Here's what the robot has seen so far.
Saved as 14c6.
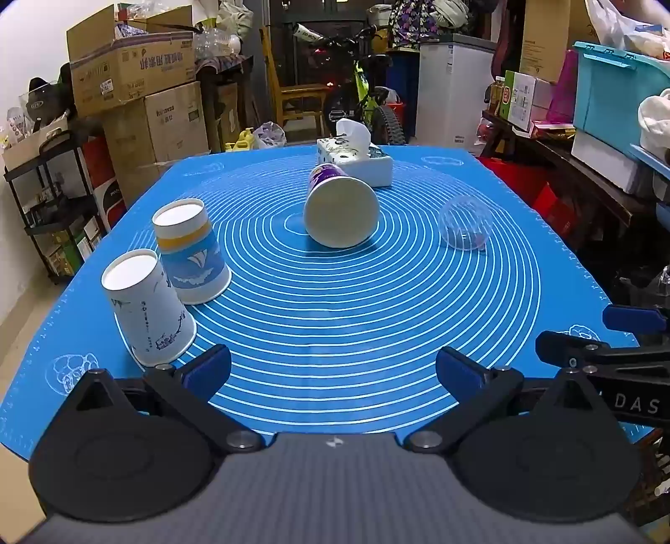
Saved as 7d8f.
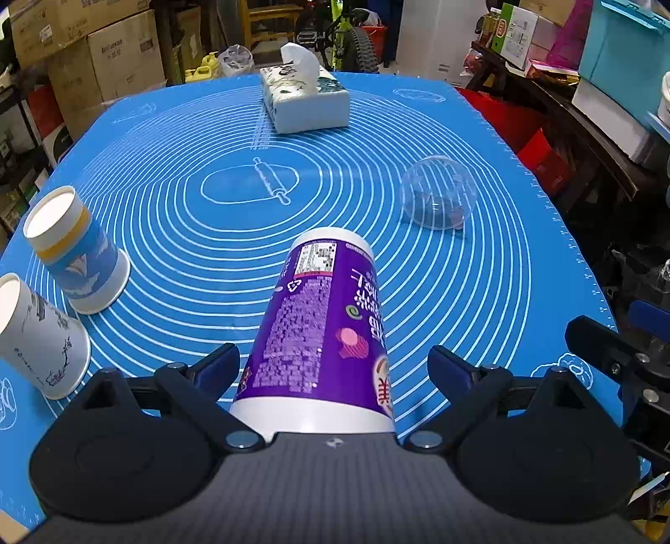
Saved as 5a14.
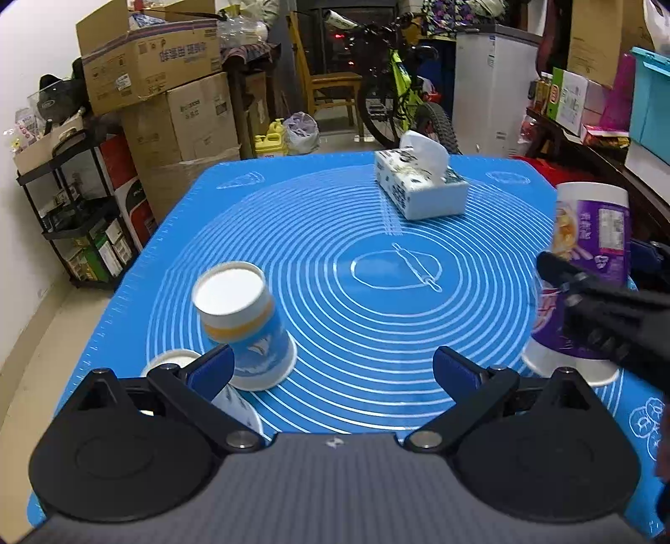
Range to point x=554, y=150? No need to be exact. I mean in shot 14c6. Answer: 28 inches
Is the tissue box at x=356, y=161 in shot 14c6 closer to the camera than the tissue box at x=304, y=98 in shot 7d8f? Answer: No
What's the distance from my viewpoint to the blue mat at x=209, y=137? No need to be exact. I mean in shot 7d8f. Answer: 13 inches
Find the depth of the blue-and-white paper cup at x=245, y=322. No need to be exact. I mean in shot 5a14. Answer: 7 inches
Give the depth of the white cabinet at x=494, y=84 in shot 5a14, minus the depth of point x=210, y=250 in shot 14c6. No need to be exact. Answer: 33 inches
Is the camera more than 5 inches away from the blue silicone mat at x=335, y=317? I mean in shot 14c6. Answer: Yes
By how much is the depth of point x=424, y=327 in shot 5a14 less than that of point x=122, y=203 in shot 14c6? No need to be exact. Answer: 31 inches
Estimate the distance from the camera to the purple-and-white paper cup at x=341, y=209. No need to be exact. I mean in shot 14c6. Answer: 13 inches
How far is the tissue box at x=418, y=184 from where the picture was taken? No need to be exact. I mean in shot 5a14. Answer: 14 inches
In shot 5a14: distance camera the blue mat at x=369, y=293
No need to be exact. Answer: 12 inches
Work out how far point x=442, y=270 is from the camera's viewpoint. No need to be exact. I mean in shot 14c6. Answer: 12 inches
